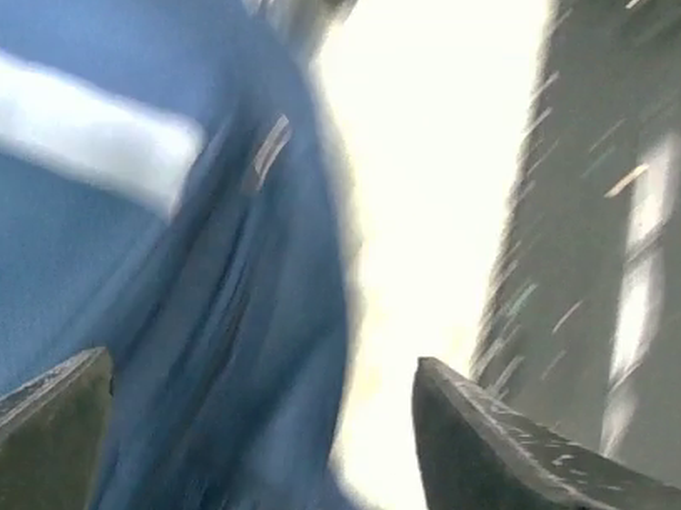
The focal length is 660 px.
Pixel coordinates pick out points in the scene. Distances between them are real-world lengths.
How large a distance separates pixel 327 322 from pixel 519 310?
0.114 metres

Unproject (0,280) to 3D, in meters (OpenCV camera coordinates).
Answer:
(-0.095, 0.007, 0.175)

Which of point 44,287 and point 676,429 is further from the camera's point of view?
point 676,429

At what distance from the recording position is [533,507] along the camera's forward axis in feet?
0.235

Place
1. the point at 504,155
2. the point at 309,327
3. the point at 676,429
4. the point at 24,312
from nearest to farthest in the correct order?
the point at 24,312 → the point at 309,327 → the point at 676,429 → the point at 504,155

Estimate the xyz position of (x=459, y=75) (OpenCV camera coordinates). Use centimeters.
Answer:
(6.1, -9.2, 34.9)

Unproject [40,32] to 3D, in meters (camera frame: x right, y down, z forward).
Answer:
(-0.090, -0.067, 0.191)

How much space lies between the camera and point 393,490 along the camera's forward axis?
29.0 cm

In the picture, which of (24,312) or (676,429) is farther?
(676,429)

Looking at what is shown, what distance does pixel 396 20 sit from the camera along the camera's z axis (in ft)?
1.166

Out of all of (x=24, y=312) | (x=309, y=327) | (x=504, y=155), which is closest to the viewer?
(x=24, y=312)

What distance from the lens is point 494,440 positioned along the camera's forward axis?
3.69 inches

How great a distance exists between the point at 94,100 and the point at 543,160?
22.9cm

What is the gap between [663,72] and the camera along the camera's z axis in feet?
1.163

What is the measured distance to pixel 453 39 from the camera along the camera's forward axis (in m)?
0.355

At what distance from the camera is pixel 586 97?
0.349 m

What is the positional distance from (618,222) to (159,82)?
23.5cm

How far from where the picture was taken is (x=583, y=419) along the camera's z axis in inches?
11.92

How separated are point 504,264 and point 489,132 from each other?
69 mm

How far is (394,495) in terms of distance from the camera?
289 millimetres

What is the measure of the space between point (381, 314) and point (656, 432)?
0.135 metres

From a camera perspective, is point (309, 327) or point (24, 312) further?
point (309, 327)

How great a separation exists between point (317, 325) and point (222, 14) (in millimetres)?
112
